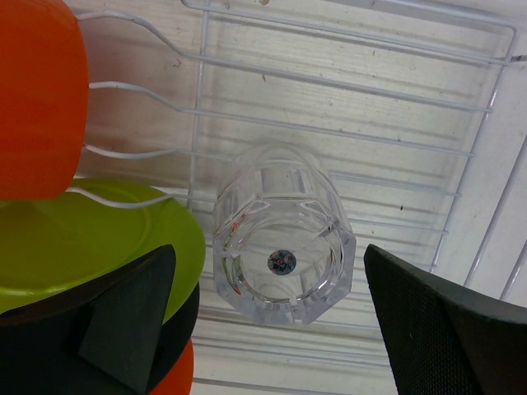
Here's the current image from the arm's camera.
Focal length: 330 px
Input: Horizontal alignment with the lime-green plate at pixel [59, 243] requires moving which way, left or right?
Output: left
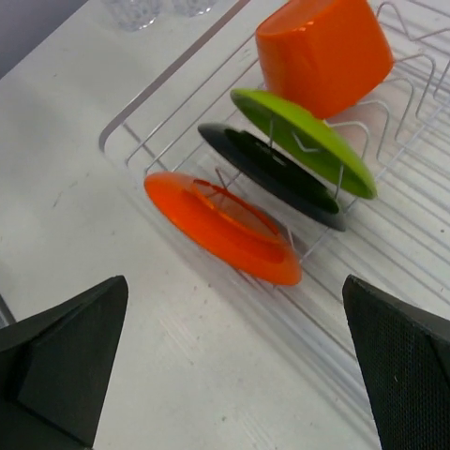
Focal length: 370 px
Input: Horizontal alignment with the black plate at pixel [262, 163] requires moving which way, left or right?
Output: right
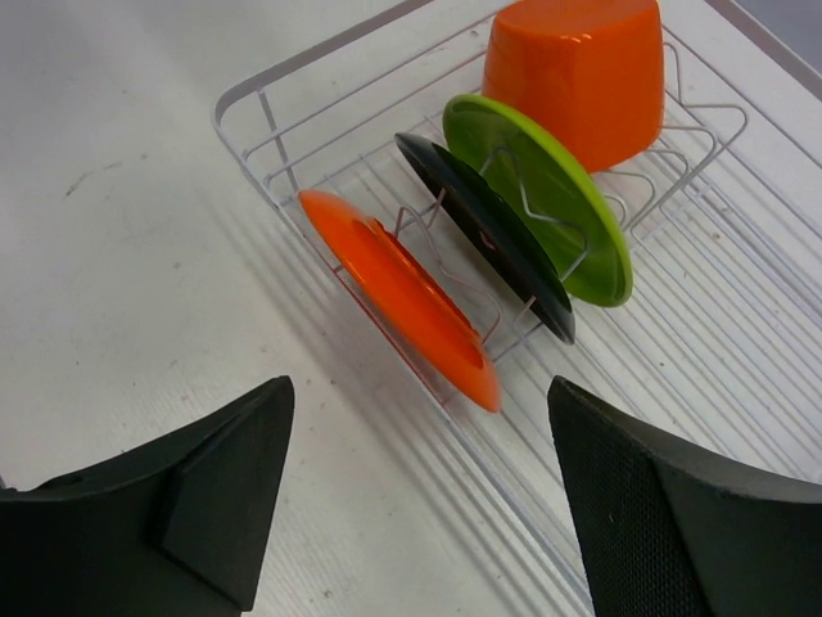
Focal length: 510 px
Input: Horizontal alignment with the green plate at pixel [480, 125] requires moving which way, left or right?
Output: right
